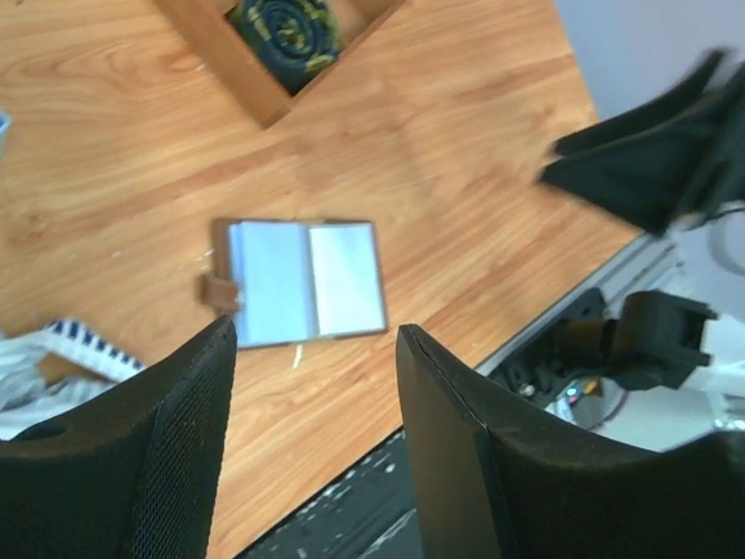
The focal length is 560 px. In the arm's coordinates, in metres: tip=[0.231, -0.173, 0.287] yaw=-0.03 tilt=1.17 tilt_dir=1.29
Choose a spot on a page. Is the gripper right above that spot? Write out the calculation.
Page: at (343, 242)
Where the gripper would land: (115, 356)
Offset right in the image ≈ 0.177 m
Offset up in the image ≈ 0.105 m
Image right, in the arm's axes = (cos(yaw), sin(yaw)) = (cos(-0.03), sin(-0.03)) = (1.000, -0.030)
Image up, in the arm's axes = (-sin(yaw), cos(yaw)) = (0.030, 1.000)
Move = offset right * image right + offset up * image up = 0.177 * (1.000, -0.030) + 0.105 * (0.030, 1.000) = (0.180, 0.100) m
New position = tip + move = (0.231, -0.173) + (0.180, 0.100) = (0.411, -0.073) m
Length of the move = sqrt(0.180^2 + 0.100^2) = 0.206 m
Lined up (within 0.02 m)? 0.206 >= 0.02, so no
